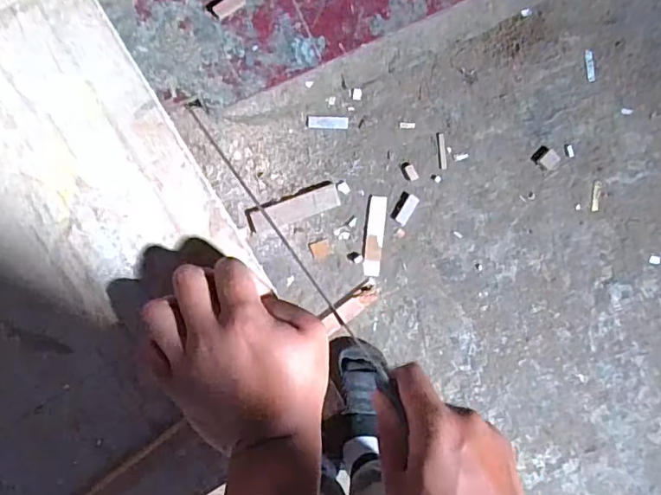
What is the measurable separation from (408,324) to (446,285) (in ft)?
0.37

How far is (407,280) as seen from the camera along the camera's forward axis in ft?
3.59

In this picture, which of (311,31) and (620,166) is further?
(620,166)

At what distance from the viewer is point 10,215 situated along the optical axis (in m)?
0.35

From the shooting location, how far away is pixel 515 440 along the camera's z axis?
1.14 m

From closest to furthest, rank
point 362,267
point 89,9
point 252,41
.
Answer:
1. point 89,9
2. point 252,41
3. point 362,267

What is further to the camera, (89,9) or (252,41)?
(252,41)

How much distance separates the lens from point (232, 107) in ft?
3.04

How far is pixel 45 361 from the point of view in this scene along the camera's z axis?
0.36 metres

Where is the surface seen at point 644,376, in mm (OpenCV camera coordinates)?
(679, 280, 1154)

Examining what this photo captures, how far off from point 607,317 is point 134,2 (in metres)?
1.11

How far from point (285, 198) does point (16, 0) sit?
0.74 meters

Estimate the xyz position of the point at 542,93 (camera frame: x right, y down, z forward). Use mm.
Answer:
(437, -318, 1102)

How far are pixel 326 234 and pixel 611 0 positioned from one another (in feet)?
2.49

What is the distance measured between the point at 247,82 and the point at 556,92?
2.104 feet

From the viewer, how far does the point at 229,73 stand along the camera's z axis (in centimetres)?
92.2

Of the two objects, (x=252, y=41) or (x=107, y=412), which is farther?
(x=252, y=41)

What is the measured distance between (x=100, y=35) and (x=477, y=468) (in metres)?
0.36

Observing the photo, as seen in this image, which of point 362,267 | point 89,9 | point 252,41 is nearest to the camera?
point 89,9

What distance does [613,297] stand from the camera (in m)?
1.14

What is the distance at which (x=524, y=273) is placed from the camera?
3.673ft

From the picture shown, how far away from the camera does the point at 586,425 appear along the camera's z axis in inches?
45.41

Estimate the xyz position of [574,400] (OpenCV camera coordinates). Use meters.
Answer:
(0.525, 0.328, 1.145)
